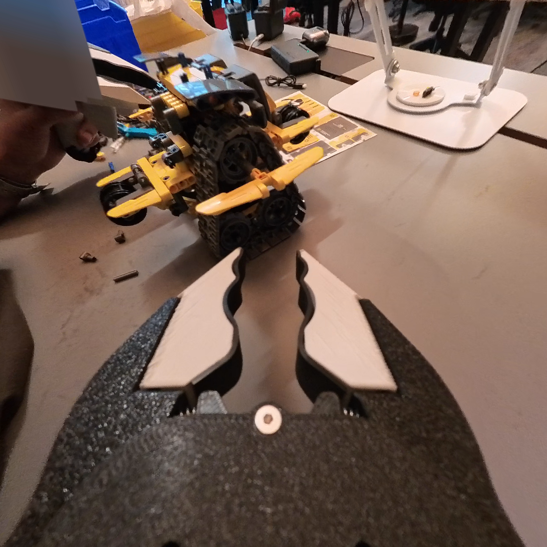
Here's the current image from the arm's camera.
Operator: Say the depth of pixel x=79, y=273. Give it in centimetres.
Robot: 24.1 centimetres.
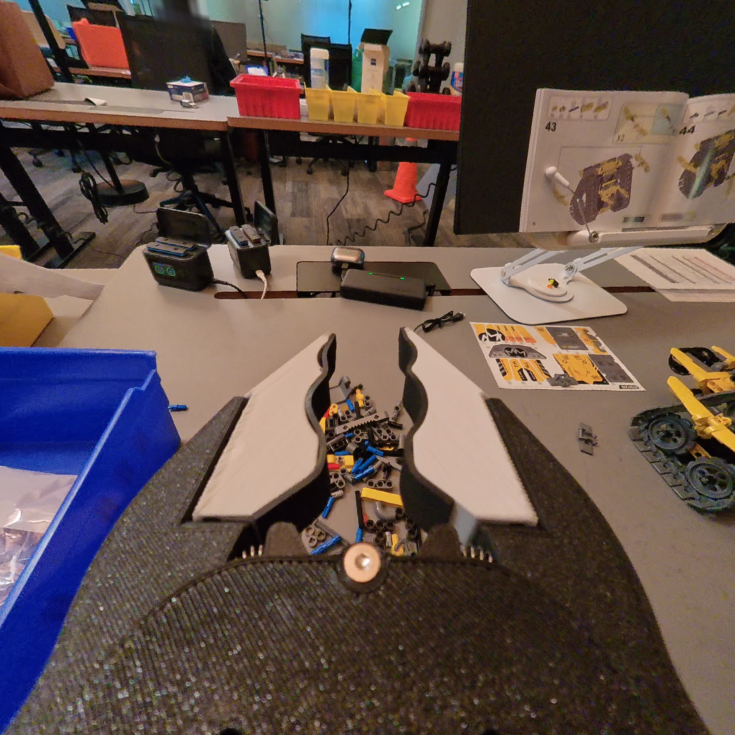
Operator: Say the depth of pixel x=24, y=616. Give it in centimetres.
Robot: 12.9 centimetres.
